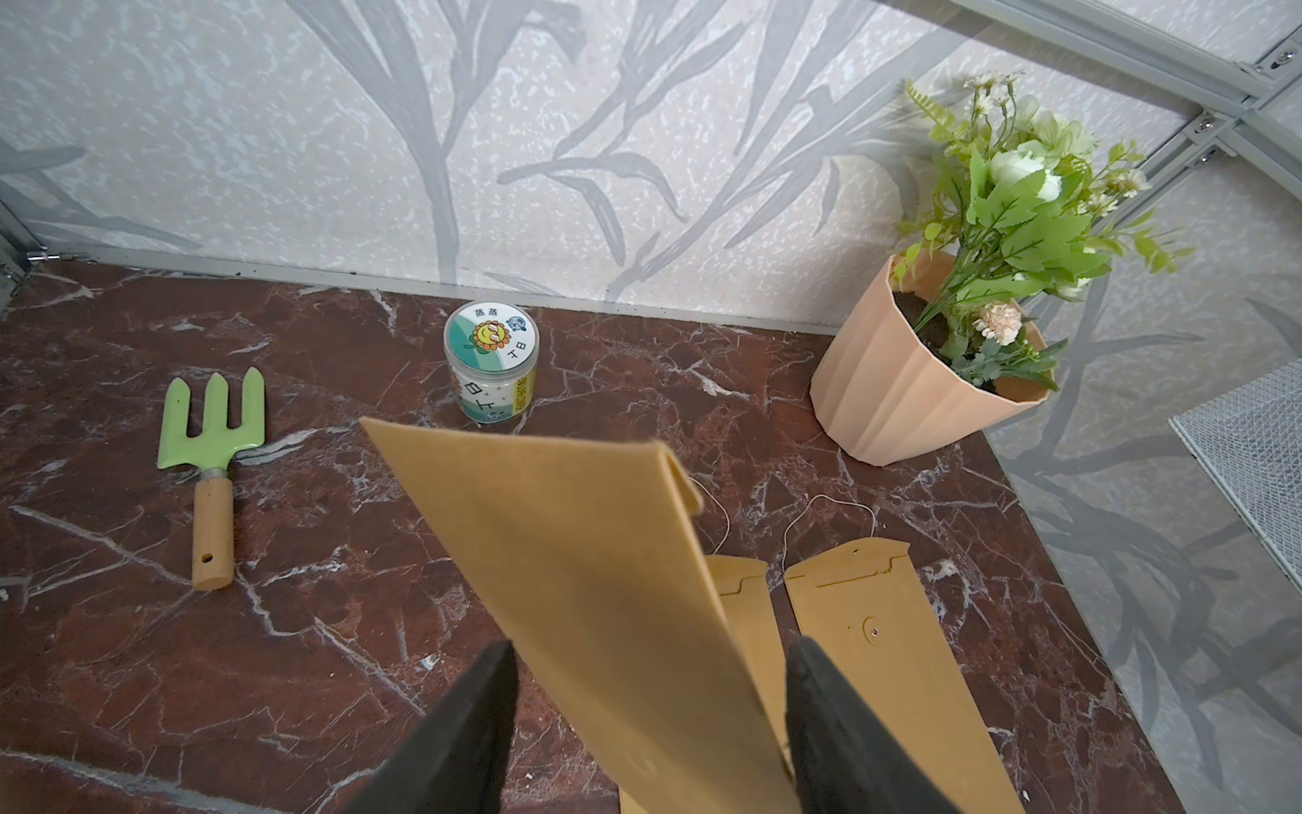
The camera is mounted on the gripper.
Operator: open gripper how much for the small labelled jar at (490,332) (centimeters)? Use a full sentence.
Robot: The span of the small labelled jar at (490,332) from edge to edge is 7.8 cm.
